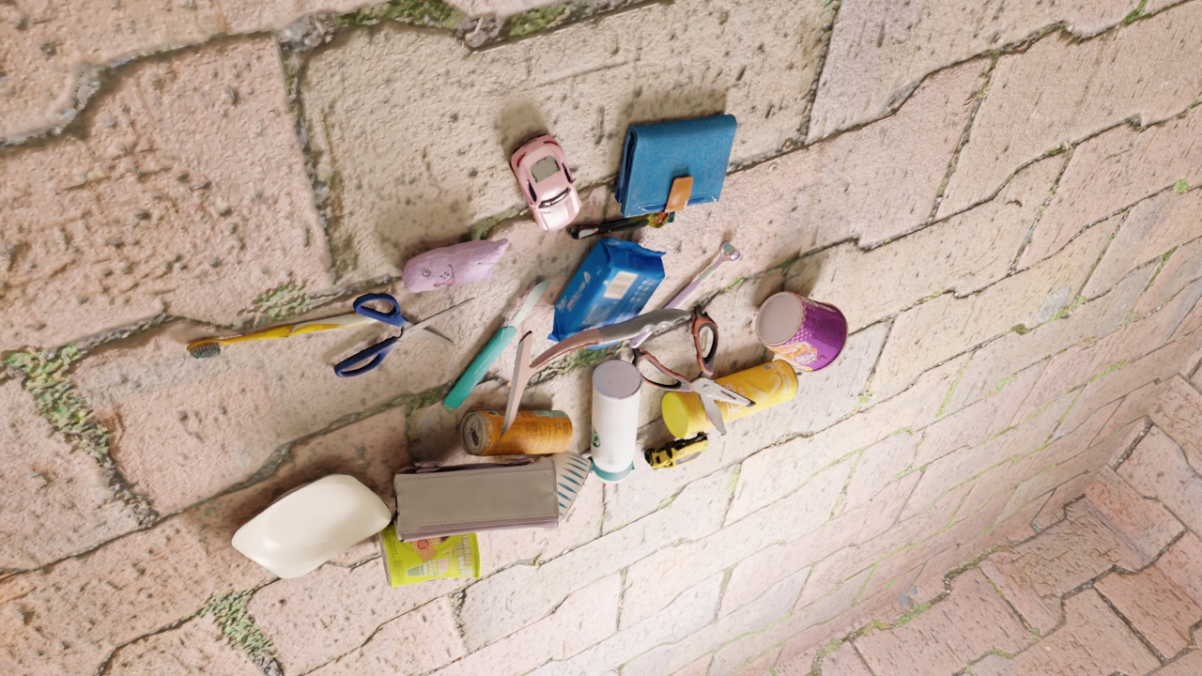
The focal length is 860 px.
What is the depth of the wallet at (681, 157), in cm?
94.2
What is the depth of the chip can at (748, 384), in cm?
132.0
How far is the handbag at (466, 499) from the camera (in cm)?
109.1
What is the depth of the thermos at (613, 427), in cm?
122.4
